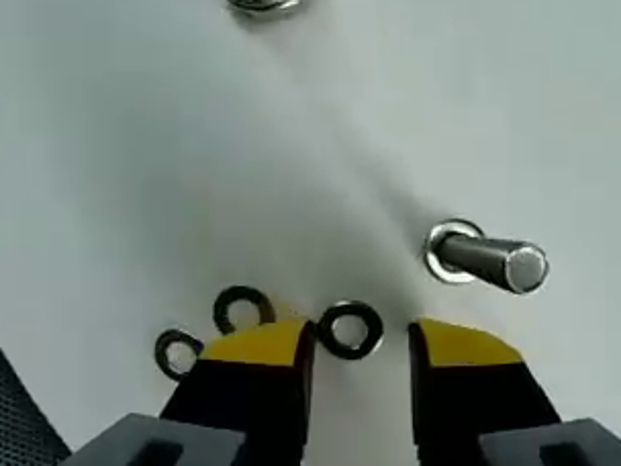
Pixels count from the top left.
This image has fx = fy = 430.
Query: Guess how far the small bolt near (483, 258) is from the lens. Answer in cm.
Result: It's about 8.4 centimetres away.
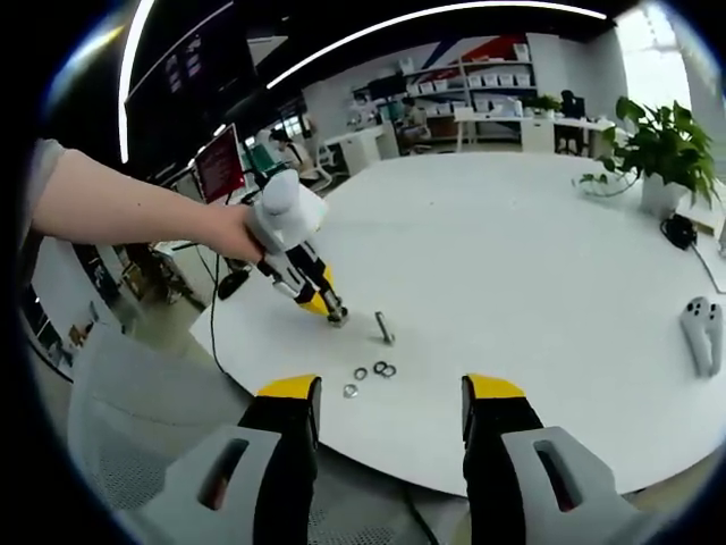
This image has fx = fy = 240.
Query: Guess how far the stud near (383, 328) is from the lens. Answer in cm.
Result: It's about 30.1 centimetres away.
